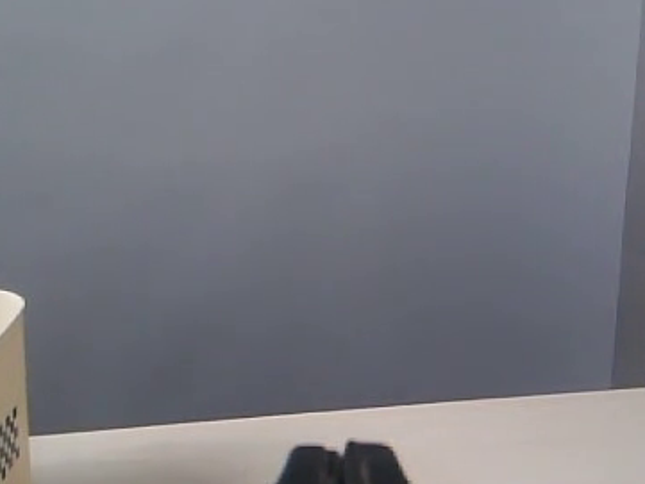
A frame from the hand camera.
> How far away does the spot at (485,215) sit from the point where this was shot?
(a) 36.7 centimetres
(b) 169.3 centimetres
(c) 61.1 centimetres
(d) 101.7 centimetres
(d)
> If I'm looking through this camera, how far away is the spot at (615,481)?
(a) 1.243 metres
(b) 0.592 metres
(b)
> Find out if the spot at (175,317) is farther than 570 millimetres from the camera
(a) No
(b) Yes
(b)
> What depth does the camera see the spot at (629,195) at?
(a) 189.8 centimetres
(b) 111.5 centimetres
(b)
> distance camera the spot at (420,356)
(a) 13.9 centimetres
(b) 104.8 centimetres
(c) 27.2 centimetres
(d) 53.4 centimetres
(b)
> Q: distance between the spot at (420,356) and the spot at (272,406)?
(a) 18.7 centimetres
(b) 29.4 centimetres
(a)
